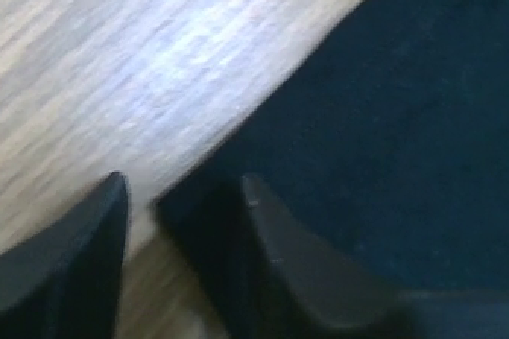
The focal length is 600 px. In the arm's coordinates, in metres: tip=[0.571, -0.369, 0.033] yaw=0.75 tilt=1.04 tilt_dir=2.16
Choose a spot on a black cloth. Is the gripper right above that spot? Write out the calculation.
Black cloth: pixel (483, 131)
Where the gripper would land: (175, 178)
Offset right in the image ≈ 0.091 m
Offset up in the image ≈ 0.014 m
Image right, in the arm's axes = (cos(yaw), sin(yaw)) = (cos(0.75), sin(0.75)) = (0.732, 0.682)
Image up, in the arm's axes = (-sin(yaw), cos(yaw)) = (-0.682, 0.732)
Move = offset right × image right + offset up × image up = 0.091 × (0.732, 0.682) + 0.014 × (-0.682, 0.732) = (0.057, 0.072) m
Target = tip + move = (0.571, -0.369) + (0.057, 0.072) = (0.628, -0.297) m
Distance to move = √(0.057² + 0.072²) = 0.092 m
Lined up (within 0.02 m)? 0.092 ≥ 0.02, so no
